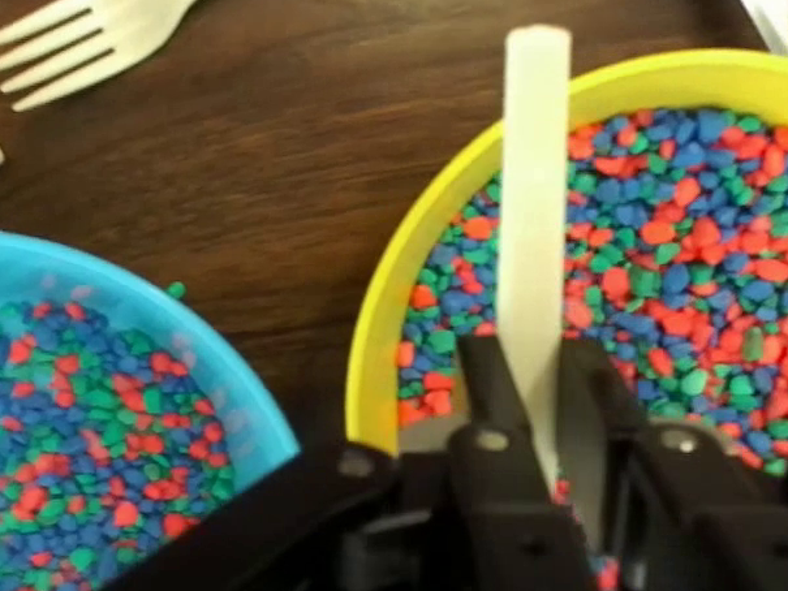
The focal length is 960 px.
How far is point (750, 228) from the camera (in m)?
0.262
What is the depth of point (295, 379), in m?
0.303
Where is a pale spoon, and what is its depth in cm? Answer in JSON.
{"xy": [535, 167], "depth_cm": 16.5}
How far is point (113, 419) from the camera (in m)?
0.294
